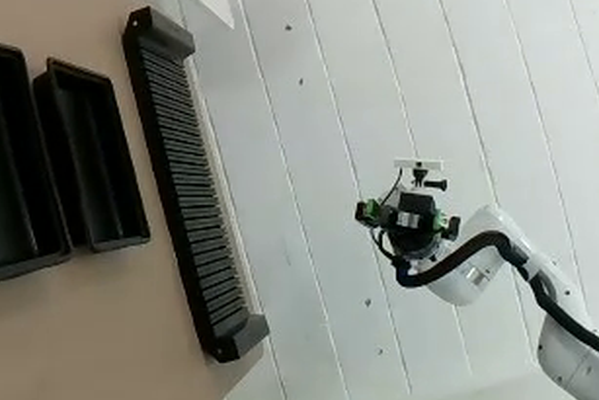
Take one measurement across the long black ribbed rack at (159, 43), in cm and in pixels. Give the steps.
True size ≈ 47.6 cm
Edge pixels: (147, 8), (239, 357)
Apparent size = √((239 − 147)² + (357 − 8)²) = 361 px
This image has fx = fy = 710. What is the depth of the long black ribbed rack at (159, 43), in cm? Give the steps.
Depth = focal length × true size ÷ apparent size = 710 × 47.6 ÷ 361 = 93.6 cm
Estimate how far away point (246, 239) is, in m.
2.127
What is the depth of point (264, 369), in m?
2.173
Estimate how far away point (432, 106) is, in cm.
197.8
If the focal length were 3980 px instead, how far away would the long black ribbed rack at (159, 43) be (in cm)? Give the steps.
Depth = focal length × true size ÷ apparent size = 3980 × 47.6 ÷ 361 = 524.8 cm
